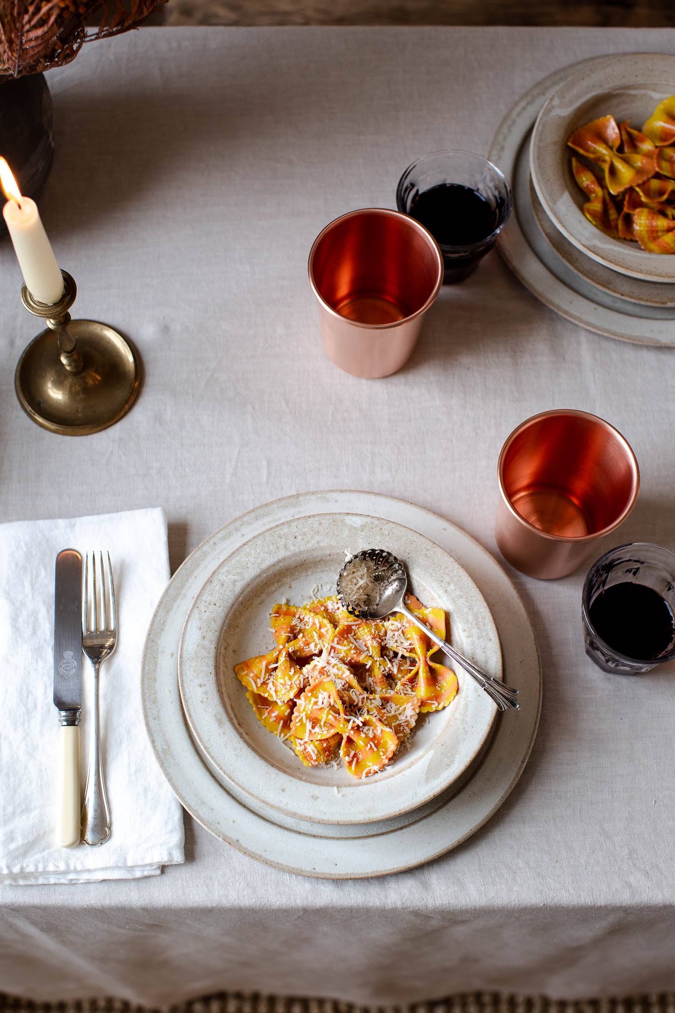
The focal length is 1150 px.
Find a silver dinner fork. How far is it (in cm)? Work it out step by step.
Pixel: (96, 655)
Edges: (94, 844), (100, 552)
Size in the image = √((100 − 94)² + (844 − 552)²) = 292 px
Physical size ≈ 20.8 cm
Depth = focal length × physical size / size in the image = 1150 × 20.8 / 292 = 81.9 cm
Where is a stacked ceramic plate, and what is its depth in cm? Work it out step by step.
Pixel: (261, 763)
Edges: (167, 590), (504, 796)
Size in the image = √((504 − 167)² + (796 − 590)²) = 395 px
Physical size ≈ 26.9 cm
Depth = focal length × physical size / size in the image = 1150 × 26.9 / 395 = 78.3 cm
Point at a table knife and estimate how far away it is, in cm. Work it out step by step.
Pixel: (68, 691)
Edges: (68, 549), (68, 847)
Size in the image = 847 − 549 = 298 px
Physical size ≈ 21.0 cm
Depth = focal length × physical size / size in the image = 1150 × 21.0 / 298 = 81.0 cm
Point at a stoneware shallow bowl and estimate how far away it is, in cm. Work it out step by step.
Pixel: (248, 635)
Edges: (202, 590), (473, 760)
Size in the image = √((473 − 202)² + (760 − 590)²) = 320 px
Physical size ≈ 21.7 cm
Depth = focal length × physical size / size in the image = 1150 × 21.7 / 320 = 78.0 cm
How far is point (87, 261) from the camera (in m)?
0.95
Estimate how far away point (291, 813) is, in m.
0.73
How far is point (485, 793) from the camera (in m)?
0.77
